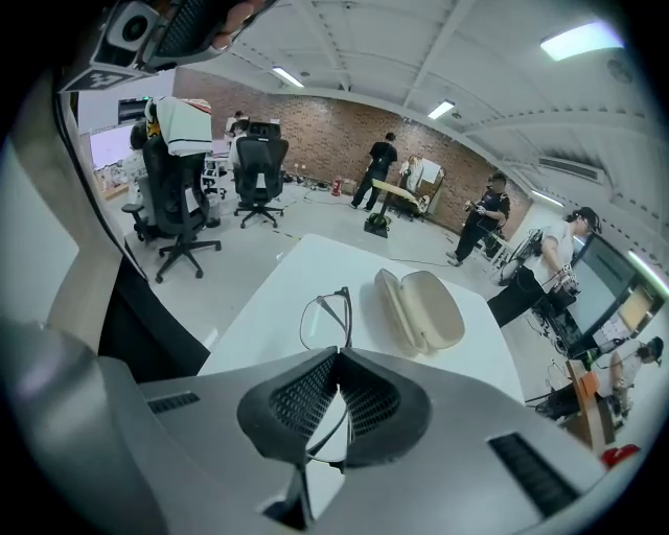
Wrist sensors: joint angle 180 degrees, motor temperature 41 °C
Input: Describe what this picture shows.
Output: A gripper is over a white table holding a pair of glasses and an open cream-coloured case, with several people and office chairs in a brick-walled room behind it.
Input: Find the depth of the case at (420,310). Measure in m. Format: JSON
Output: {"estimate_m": 0.29}
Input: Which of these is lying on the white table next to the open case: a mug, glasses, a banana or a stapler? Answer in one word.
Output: Glasses
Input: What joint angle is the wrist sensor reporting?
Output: The wrist joint angle is reported as 180 degrees.
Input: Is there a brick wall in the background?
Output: Yes, there is a brick wall at the back of the room.
